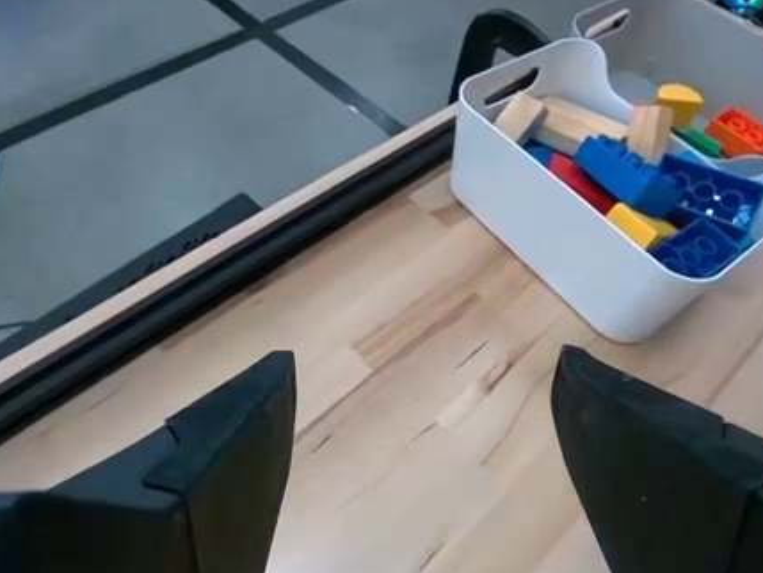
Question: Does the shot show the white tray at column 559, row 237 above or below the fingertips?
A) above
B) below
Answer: A

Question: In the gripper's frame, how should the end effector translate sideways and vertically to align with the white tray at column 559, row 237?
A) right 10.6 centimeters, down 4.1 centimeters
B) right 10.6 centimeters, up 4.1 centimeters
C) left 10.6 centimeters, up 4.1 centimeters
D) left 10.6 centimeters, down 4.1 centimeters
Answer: A

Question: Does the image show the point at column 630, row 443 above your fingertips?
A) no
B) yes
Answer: A

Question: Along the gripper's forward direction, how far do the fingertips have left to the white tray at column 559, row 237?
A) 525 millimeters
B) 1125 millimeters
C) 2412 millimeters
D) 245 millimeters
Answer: D

